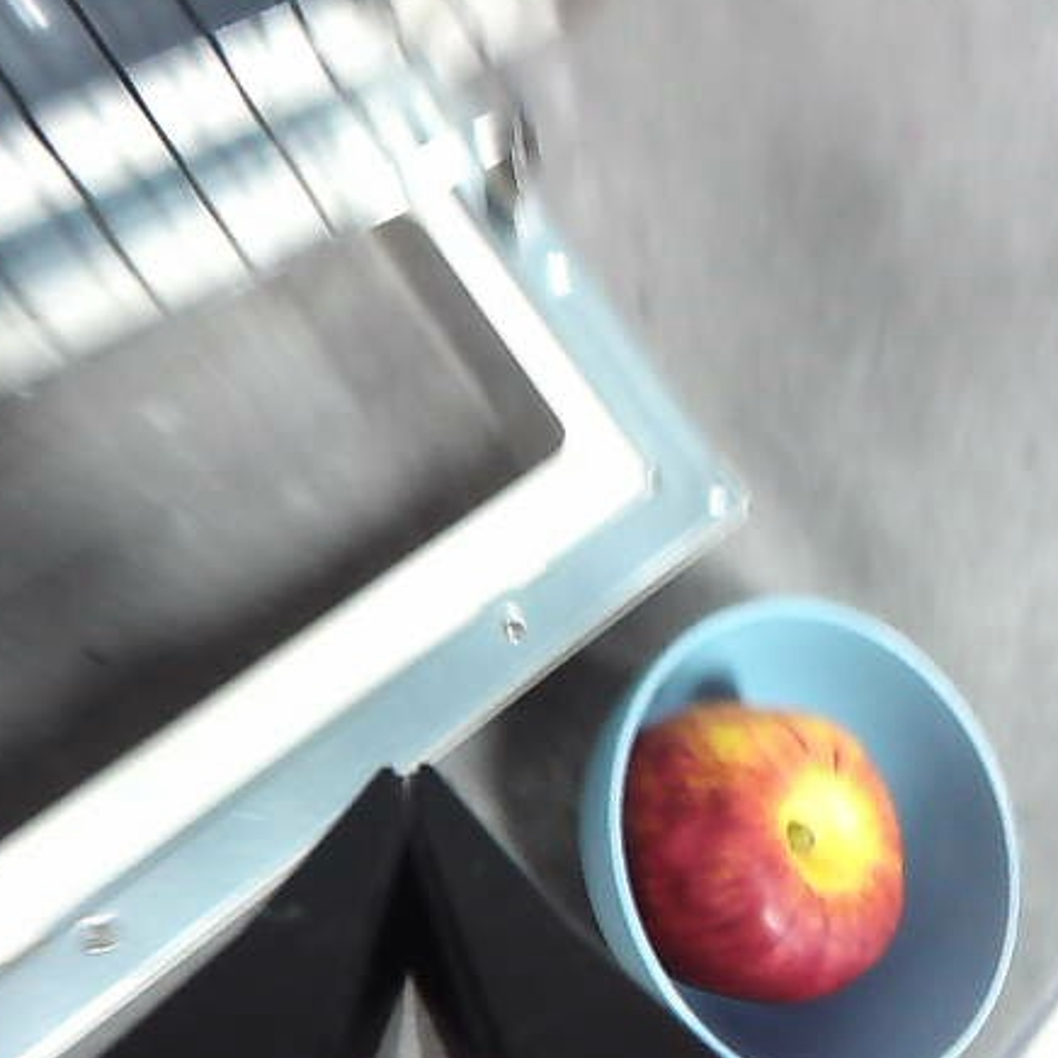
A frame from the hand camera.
In reality, the apple at (760,821) is 0.07 meters wide.
The blue bowl at (872,1039) lies at roughly 0.28 meters from the camera.
